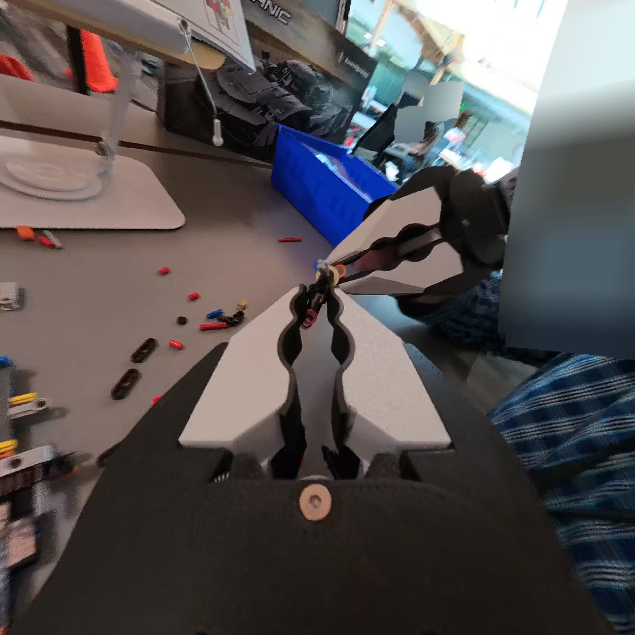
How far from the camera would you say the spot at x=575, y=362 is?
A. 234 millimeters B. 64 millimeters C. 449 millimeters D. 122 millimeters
A.
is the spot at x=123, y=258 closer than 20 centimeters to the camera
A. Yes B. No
B.
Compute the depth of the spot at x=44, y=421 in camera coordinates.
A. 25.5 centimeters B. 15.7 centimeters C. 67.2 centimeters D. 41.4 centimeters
B.
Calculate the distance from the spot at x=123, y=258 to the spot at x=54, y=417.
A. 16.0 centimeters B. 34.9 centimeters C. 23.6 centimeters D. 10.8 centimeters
A.
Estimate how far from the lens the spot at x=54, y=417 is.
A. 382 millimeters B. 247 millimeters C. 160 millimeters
C.
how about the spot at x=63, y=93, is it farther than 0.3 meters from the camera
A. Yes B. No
A.
